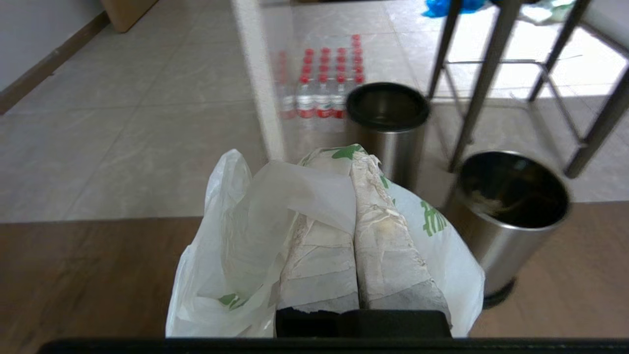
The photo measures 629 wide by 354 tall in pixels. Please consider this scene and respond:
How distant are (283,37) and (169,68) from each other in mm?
964

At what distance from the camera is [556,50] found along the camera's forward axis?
1091 mm

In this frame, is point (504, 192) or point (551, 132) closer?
point (504, 192)

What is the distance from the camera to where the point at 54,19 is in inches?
66.21

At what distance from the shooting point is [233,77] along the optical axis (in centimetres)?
150.4

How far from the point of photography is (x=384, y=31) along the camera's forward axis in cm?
176.9

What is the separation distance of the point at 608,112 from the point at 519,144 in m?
0.28

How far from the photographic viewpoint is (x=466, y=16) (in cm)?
187.2

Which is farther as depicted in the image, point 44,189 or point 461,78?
point 461,78

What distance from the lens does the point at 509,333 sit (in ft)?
2.26

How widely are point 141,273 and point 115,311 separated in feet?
0.33

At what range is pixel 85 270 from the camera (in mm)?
839

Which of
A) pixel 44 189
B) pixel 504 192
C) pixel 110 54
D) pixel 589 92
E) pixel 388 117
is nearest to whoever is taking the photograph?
pixel 504 192

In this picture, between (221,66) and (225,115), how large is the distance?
434 millimetres

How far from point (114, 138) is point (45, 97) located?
0.58 m

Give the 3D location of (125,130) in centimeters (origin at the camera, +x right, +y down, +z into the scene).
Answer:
(-75.8, -19.6, 126.0)

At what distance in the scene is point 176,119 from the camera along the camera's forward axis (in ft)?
4.23

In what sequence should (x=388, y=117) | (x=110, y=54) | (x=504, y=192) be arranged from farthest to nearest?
(x=110, y=54)
(x=388, y=117)
(x=504, y=192)

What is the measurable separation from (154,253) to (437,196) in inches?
32.39

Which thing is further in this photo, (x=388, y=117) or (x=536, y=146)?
(x=536, y=146)

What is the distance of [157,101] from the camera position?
54.82 inches

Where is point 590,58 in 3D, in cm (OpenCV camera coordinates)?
(129.7, -56.7, 147.8)

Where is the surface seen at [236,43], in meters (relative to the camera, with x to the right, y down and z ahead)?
(-0.441, -0.763, 1.773)
